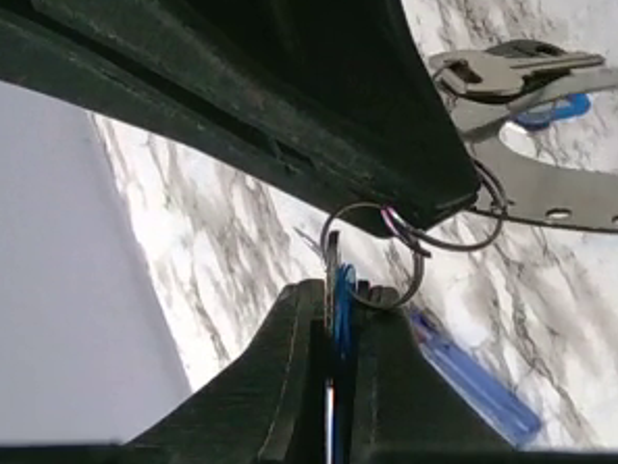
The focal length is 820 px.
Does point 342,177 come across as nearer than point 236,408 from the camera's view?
No

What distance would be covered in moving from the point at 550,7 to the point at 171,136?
0.841 feet

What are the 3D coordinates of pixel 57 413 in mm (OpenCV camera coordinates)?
(-203, 147, 687)

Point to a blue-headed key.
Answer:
[342,288]

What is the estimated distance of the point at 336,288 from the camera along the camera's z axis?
138 millimetres

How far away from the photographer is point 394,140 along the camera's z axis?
0.130m

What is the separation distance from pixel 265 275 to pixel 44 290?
0.228 meters

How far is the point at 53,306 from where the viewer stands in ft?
2.323

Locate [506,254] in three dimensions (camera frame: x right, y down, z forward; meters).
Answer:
(0.099, 0.011, 0.401)

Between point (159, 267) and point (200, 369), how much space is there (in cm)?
9.5

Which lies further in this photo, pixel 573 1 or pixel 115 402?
pixel 115 402

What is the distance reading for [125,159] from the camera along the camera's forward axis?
713 millimetres

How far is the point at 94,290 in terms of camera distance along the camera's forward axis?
731 mm

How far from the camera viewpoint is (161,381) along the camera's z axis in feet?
2.436

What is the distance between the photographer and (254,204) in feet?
1.866

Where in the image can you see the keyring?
(606, 207)

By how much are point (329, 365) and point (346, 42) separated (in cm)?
5.3

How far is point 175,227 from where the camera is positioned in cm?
67.3

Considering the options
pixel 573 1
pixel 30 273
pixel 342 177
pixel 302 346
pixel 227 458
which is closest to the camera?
pixel 227 458
